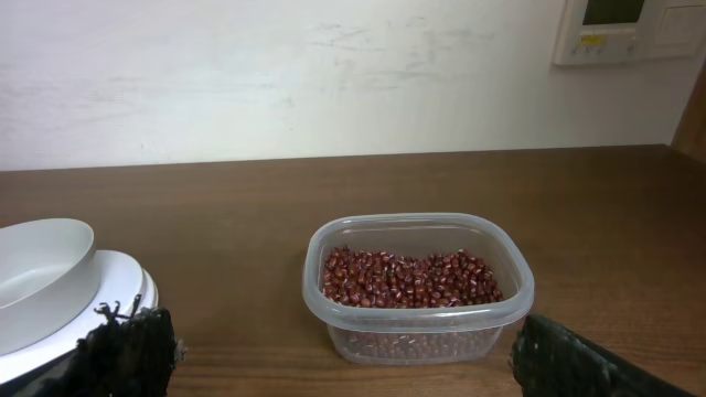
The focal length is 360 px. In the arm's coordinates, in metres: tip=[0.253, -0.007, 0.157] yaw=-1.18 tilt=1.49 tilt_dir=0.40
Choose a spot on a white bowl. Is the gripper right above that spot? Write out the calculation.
White bowl: pixel (30, 260)
Spot straight below the gripper: below the image
Offset right in the image ≈ -0.290 m
Offset up in the image ≈ 0.177 m
Image right, in the arm's axes = (cos(yaw), sin(yaw)) = (cos(-1.18), sin(-1.18)) = (0.381, -0.925)
Image up, in the arm's axes = (-sin(yaw), cos(yaw)) = (0.925, 0.381)
Move = offset right · image right + offset up · image up = -0.290 · (0.381, -0.925) + 0.177 · (0.925, 0.381) = (0.053, 0.336) m
Target = tip + move = (0.253, -0.007) + (0.053, 0.336) = (0.306, 0.329) m
Length of the move = √(0.053² + 0.336²) = 0.340 m
Lined up (within 0.02 m)? 0.340 ≥ 0.02, so no
